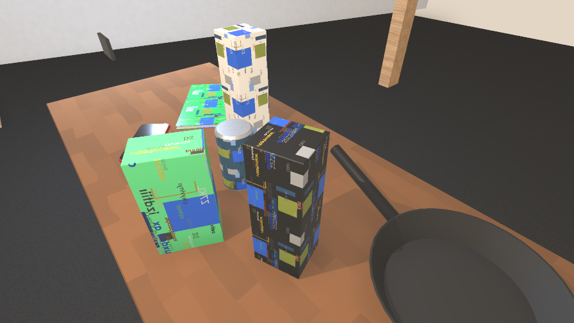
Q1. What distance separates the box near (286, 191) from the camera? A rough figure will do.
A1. 13 inches

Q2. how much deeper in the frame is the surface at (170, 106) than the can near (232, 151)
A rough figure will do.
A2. 13 inches

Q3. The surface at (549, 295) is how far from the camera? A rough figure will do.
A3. 15 inches

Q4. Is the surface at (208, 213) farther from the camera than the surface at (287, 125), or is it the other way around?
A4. the surface at (208, 213)

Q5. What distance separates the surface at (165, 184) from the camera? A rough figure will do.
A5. 15 inches

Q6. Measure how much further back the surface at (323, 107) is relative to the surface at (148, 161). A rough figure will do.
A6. 72 inches

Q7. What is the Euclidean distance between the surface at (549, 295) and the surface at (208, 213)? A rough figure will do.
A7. 18 inches

